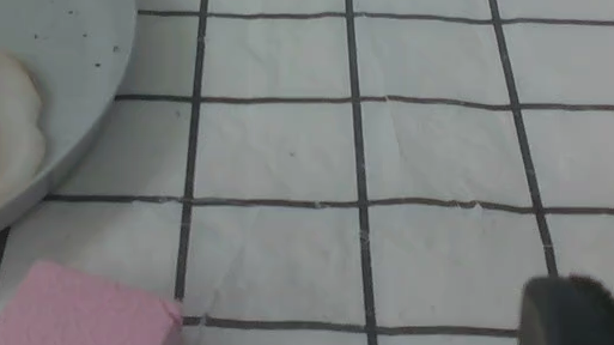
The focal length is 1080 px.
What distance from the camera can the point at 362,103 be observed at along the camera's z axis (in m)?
0.32

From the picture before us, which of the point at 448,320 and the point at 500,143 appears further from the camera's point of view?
the point at 500,143

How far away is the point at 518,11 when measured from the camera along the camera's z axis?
1.168 feet

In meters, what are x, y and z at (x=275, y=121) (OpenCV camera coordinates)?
(-0.009, -0.015, 0.317)

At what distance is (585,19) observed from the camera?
0.35 m

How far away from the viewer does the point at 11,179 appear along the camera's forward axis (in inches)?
11.46

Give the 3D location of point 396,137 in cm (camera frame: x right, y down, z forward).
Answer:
(2.6, -1.0, 31.5)

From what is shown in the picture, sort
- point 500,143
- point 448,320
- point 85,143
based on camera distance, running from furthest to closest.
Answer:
point 500,143 → point 85,143 → point 448,320

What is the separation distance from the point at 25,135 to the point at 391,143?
104 millimetres

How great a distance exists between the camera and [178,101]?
0.32m

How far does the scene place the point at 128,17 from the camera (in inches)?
12.59

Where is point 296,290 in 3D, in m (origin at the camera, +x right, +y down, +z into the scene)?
(-0.003, 0.030, 0.276)

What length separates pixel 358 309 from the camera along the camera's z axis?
0.27 m

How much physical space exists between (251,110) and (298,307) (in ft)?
0.23

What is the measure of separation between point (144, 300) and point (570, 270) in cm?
11.5

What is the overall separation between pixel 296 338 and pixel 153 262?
0.140ft

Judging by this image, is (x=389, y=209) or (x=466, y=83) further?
(x=466, y=83)

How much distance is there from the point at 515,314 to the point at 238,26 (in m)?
0.13

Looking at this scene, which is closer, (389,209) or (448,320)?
(448,320)

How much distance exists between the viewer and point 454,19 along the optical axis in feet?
1.15

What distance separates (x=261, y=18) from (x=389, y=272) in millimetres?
107

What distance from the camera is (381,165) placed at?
30.6 centimetres

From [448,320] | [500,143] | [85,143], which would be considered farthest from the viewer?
[500,143]
